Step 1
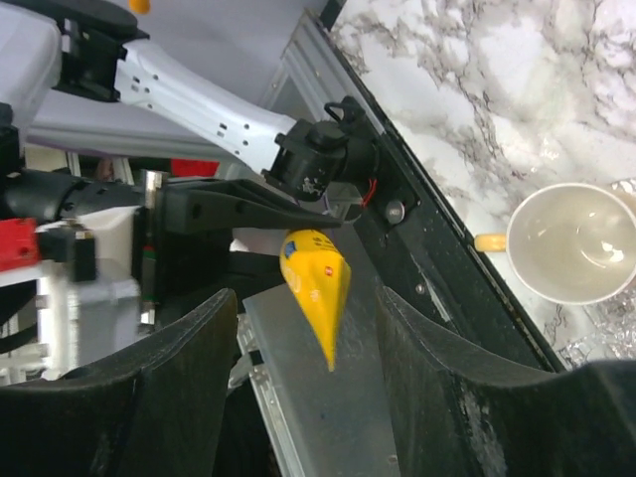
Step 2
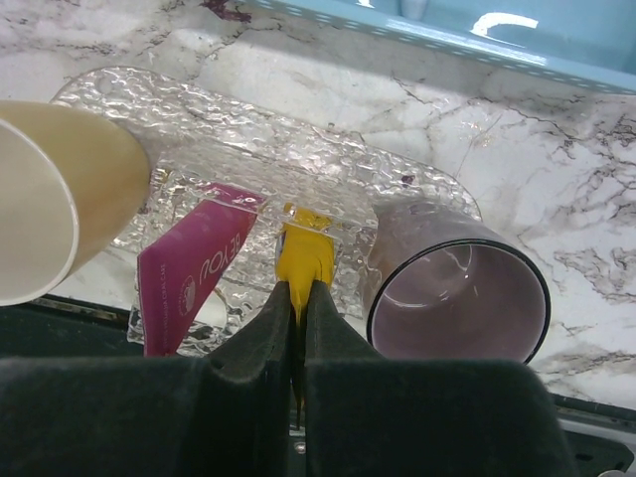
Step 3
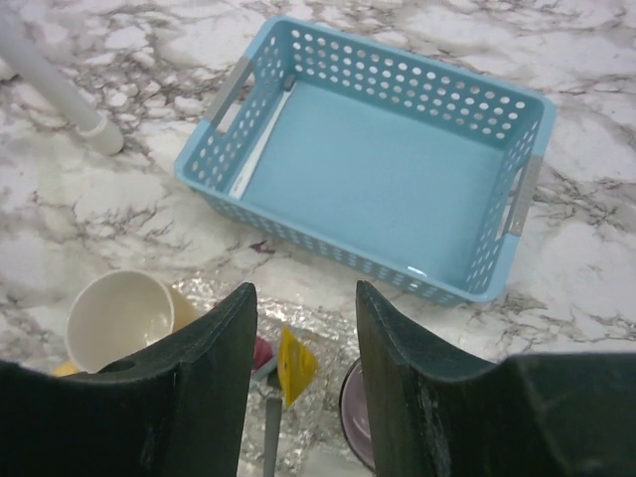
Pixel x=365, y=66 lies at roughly 408 millimeters from the camera.
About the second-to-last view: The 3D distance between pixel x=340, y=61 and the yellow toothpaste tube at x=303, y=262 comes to 145 millimeters.
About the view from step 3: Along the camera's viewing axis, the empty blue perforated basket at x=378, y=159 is 431 millimeters out.
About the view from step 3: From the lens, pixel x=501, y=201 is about 364 millimeters away.
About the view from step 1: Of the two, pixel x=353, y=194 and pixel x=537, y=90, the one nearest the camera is pixel x=537, y=90.
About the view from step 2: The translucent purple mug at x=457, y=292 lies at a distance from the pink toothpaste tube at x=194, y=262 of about 192 millimeters.
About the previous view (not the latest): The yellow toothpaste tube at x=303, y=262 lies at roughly 139 millimeters from the camera.
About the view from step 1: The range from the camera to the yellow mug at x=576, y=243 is 341 millimeters.
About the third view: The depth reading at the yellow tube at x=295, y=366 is 236 millimeters.
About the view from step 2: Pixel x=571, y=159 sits 250 millimeters from the camera.
